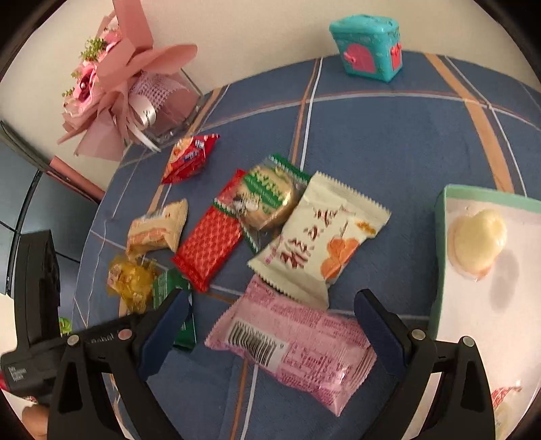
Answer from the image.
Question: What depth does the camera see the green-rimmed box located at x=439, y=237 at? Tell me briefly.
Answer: Around 10.1 cm.

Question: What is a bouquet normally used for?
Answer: giving as a gift or decoration

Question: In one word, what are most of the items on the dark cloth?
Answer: packets

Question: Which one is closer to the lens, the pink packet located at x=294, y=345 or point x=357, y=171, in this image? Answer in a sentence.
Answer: The closer one is the pink packet located at x=294, y=345.

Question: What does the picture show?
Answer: A black gripper reaches over wrapped snack packets on a dark striped cloth, with a green-rimmed bin to the right and a wrapped bouquet behind.

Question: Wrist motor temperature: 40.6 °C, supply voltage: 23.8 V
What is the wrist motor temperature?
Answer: The wrist motor temperature is 40.6 °C.

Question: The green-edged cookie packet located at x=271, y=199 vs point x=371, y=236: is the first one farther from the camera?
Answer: Yes.

